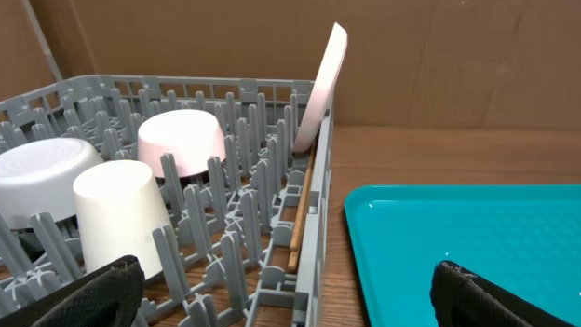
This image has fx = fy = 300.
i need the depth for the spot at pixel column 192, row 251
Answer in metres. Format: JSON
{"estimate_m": 0.311}
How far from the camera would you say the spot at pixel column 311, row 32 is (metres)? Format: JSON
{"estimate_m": 0.531}
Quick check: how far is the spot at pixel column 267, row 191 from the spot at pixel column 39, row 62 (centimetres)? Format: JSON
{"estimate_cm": 61.0}
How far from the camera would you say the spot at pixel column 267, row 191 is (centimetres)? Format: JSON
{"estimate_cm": 32.2}
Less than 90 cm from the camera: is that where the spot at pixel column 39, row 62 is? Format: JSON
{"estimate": true}
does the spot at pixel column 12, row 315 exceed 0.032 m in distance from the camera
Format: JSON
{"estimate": true}
